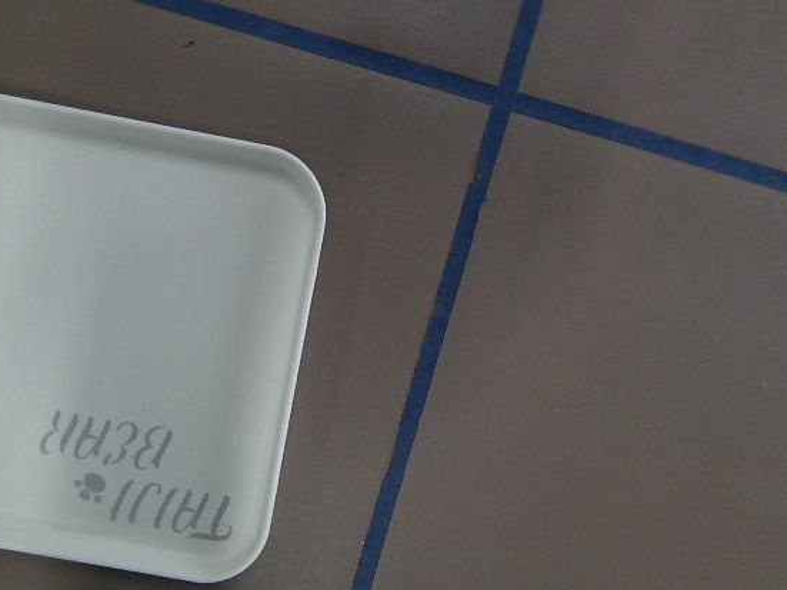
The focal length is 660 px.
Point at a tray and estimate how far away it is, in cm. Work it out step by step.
Pixel: (103, 275)
Opposite edges: (34, 553), (112, 116)
Span in the image = √((112 - 34)² + (553 - 116)²) = 444 px
Real span ≈ 22.7 cm
Distance = focal length × real span / span in the image = 660 × 22.7 / 444 = 33.7 cm
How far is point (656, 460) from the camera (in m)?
0.354
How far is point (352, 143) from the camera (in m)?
0.335
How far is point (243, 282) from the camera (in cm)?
33.8
